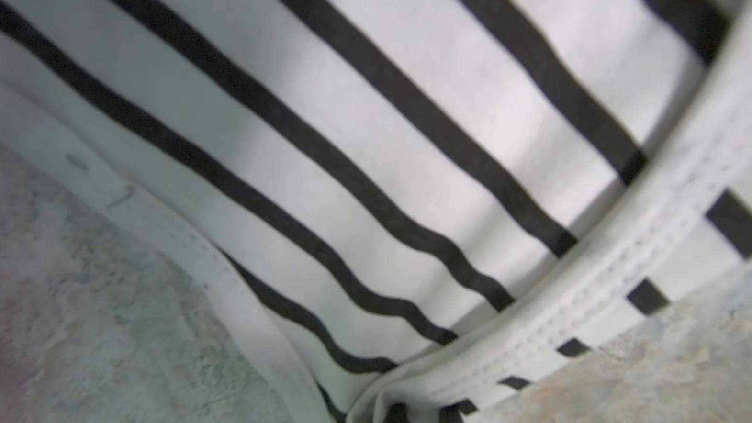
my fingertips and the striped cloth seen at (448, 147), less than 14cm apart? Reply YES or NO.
YES

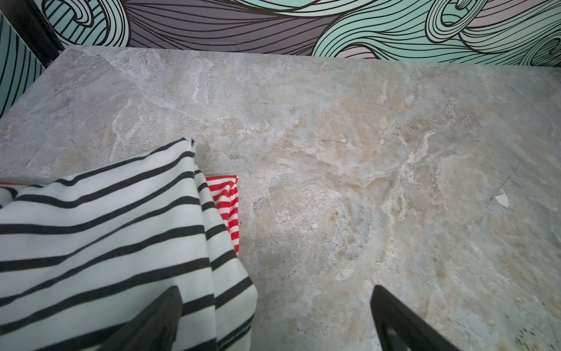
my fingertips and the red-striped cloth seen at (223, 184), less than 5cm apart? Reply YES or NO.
NO

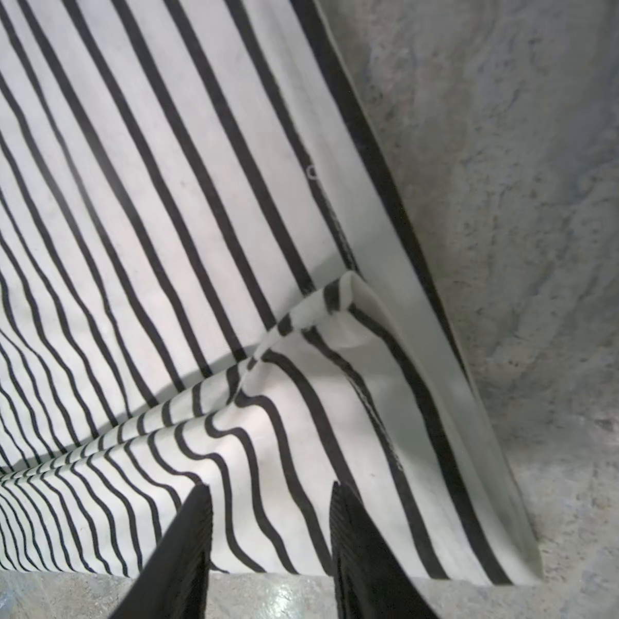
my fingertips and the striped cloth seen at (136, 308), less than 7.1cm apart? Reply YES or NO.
NO

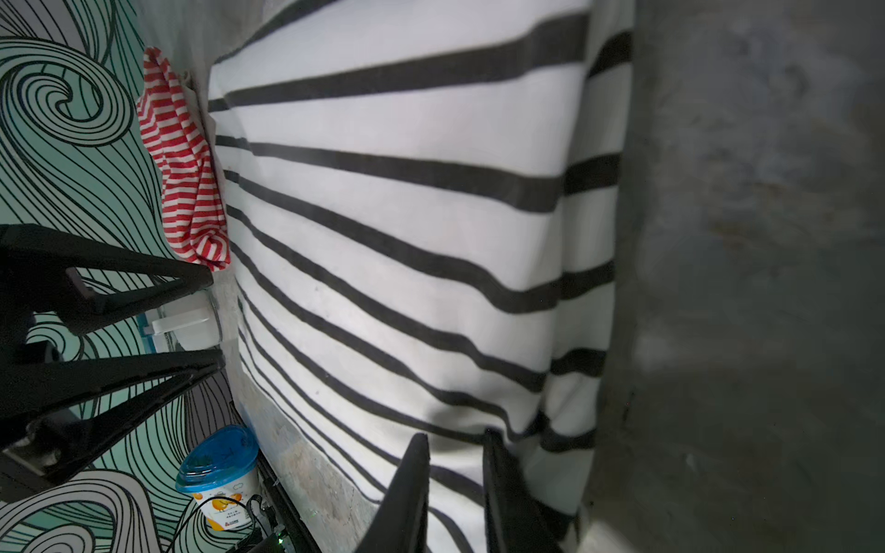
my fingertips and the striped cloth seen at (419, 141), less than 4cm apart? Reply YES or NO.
NO

